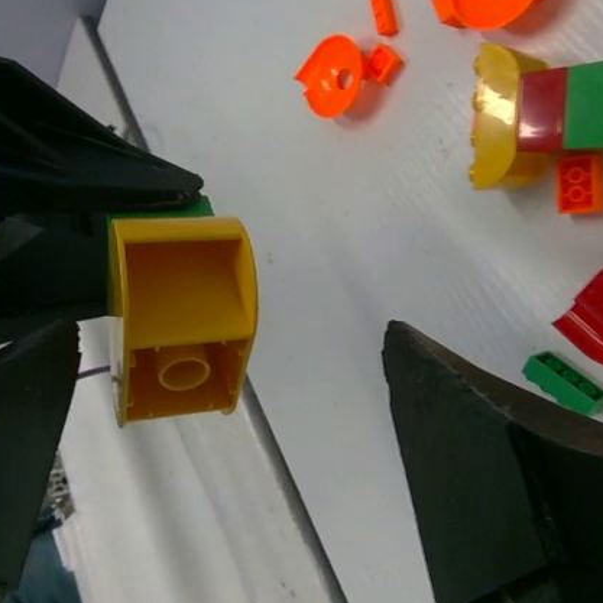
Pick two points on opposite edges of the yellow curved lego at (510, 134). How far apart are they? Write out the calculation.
Actual size ≈ 5.7 cm
Opposite edges: (508, 187), (514, 51)
Size in pixels = √((514 − 508)² + (187 − 51)²) = 136 px
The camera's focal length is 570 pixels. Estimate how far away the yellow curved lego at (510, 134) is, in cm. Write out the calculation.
Distance from the camera = focal length × actual size ÷ size in pixels = 570 × 5.7 ÷ 136 = 23.9 cm
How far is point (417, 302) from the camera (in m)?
0.32
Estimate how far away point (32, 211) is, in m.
0.15
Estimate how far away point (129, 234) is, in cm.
14.0
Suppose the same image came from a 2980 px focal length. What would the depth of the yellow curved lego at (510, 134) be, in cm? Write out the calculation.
Distance from the camera = focal length × actual size ÷ size in pixels = 2980 × 5.7 ÷ 136 = 124.9 cm
